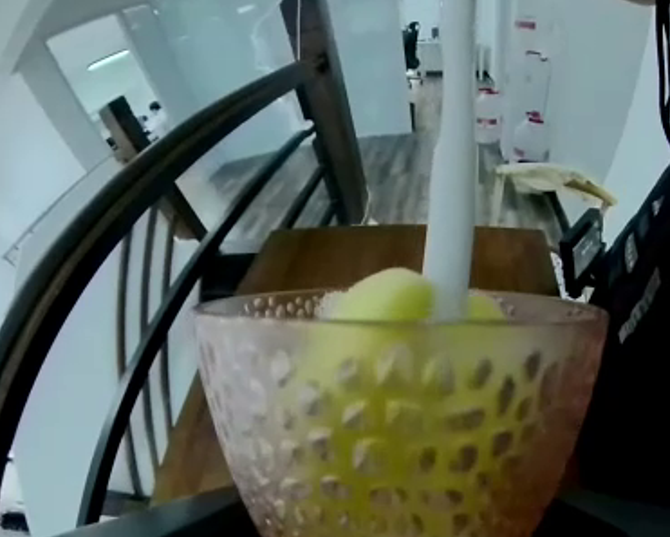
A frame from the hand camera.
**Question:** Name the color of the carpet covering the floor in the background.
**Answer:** The floor in the background is not carpeted; it has grey wood-look planks.

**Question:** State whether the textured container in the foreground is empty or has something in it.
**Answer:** Has something in it

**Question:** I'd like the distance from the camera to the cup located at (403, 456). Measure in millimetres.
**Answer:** 38 mm.

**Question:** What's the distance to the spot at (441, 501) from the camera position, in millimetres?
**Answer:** 37 mm.

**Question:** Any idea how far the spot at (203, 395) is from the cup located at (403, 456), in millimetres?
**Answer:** 490 mm.

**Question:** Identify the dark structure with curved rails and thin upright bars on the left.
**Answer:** A stair railing

